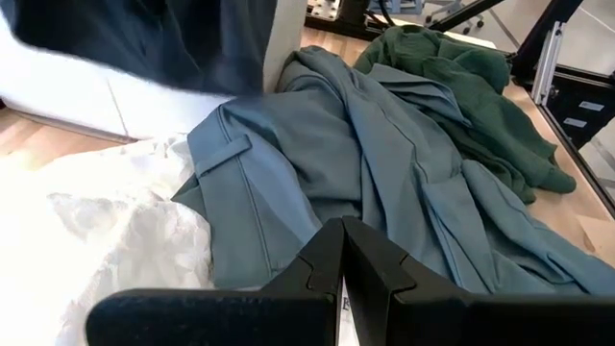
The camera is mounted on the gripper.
Checking: how far is the point at (175,176) from my camera right now? (Unit: millimeters)
Answer:
~265 millimeters.
In terms of distance to the camera, which is greater: the point at (125,119) or the point at (313,42)?
Answer:
The point at (313,42).
I need to know if the point at (390,189) is closer than 150 millimeters to the camera. Write 1 for yes and 0 for no.
Answer:
0
